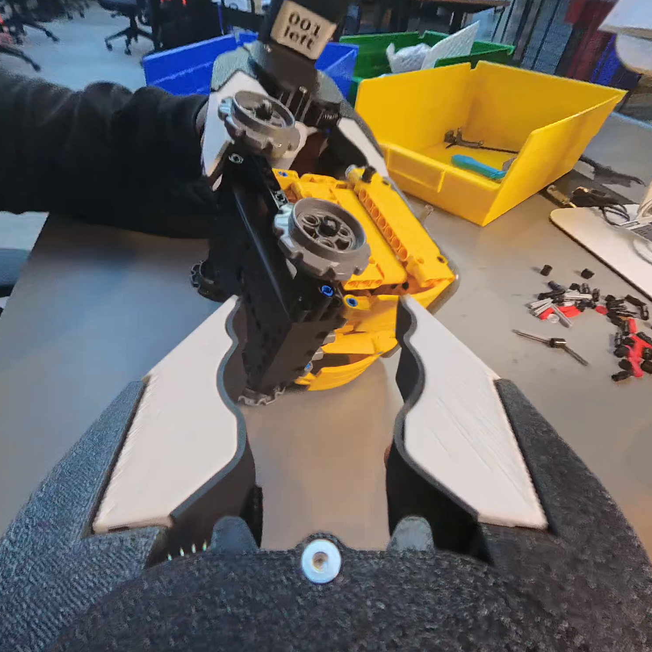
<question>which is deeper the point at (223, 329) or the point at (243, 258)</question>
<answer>point at (243, 258)</answer>
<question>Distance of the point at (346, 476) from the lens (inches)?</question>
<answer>7.6</answer>
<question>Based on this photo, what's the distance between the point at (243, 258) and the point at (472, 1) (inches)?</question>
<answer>142.1</answer>
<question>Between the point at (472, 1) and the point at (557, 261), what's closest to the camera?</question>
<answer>point at (557, 261)</answer>
